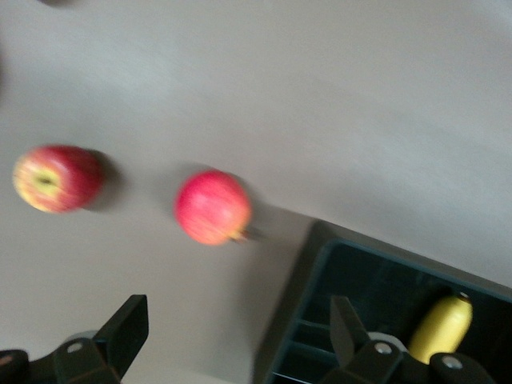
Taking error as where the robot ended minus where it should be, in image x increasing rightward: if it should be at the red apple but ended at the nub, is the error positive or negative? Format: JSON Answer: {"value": "positive"}
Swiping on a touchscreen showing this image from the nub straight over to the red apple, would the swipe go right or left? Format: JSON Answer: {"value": "left"}
